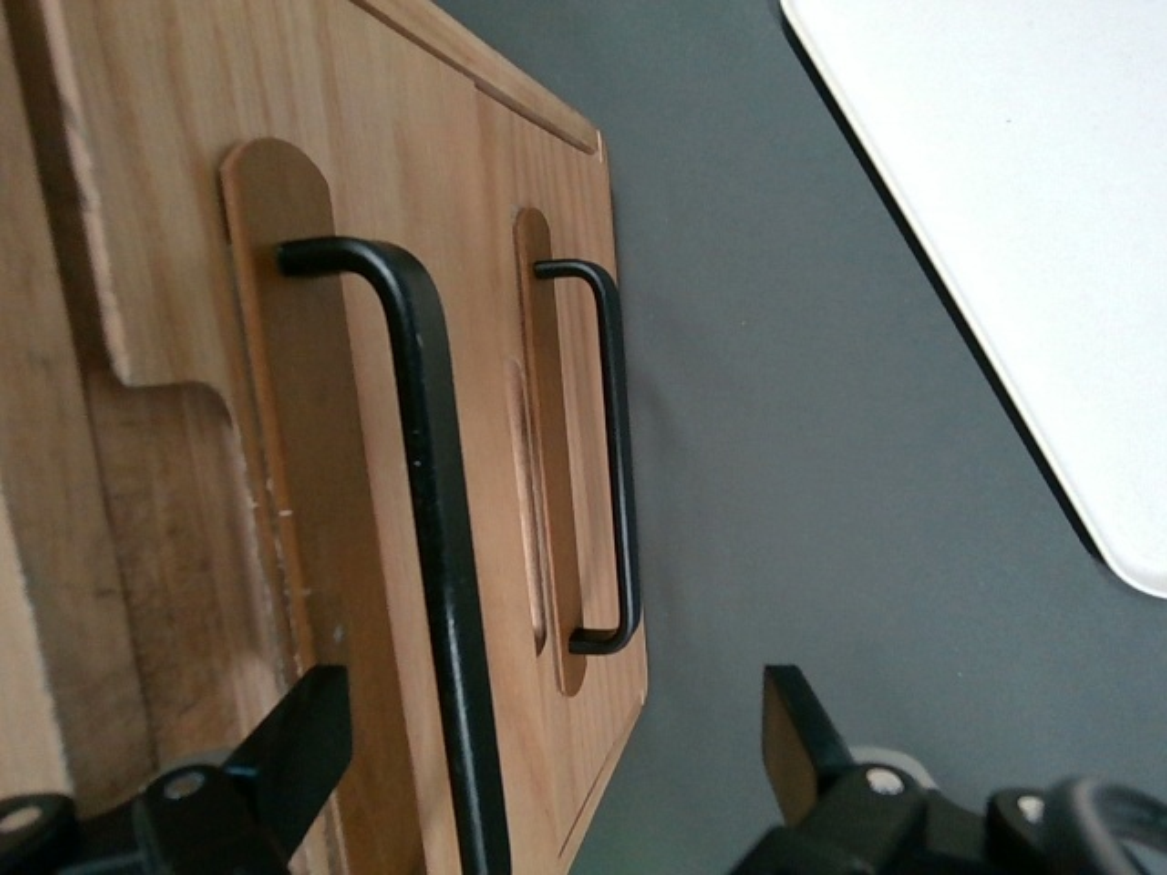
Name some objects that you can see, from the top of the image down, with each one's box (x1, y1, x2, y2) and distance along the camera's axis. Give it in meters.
- wooden cabinet: [0, 0, 645, 875]; 0.128 m
- white board: [782, 0, 1167, 598]; 0.340 m

